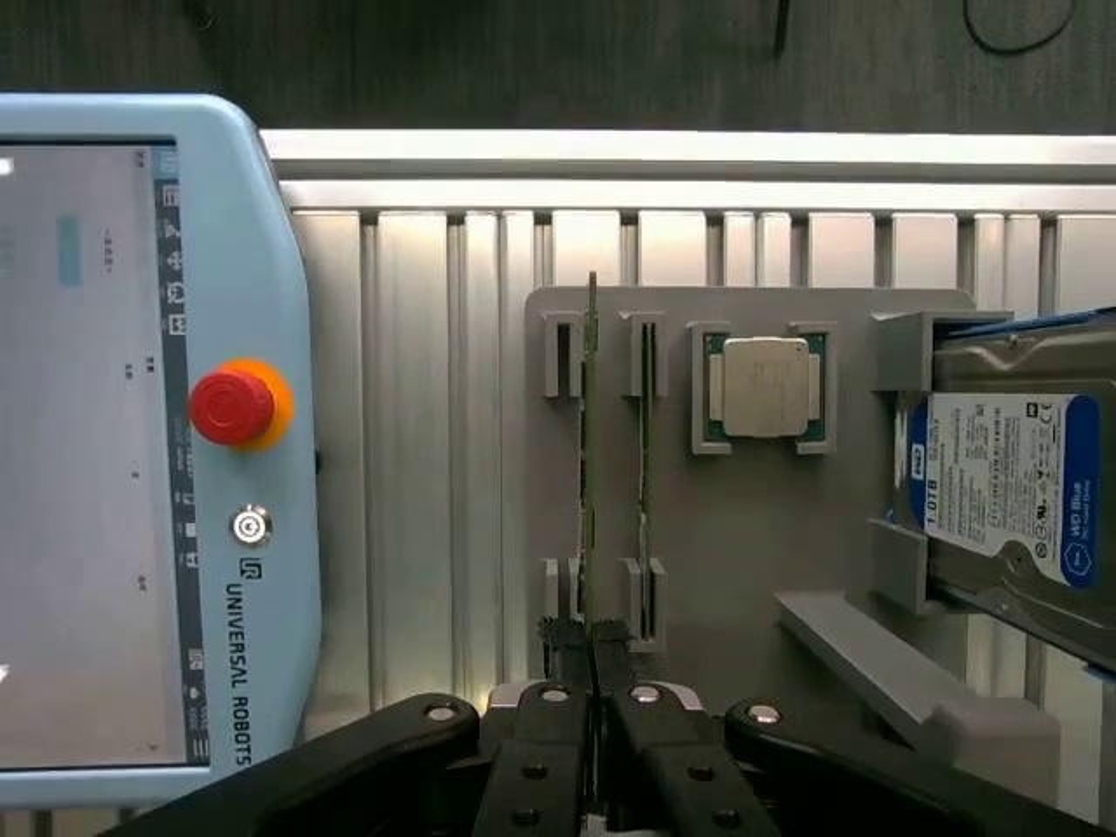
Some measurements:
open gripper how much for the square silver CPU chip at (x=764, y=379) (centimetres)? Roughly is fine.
4 cm, roughly.
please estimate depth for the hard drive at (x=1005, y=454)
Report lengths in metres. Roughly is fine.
It's about 0.24 m away.
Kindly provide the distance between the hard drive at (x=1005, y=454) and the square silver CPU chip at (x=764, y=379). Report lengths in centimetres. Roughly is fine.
I get 10 cm.
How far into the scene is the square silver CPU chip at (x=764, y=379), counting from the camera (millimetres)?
Depth: 300 mm.
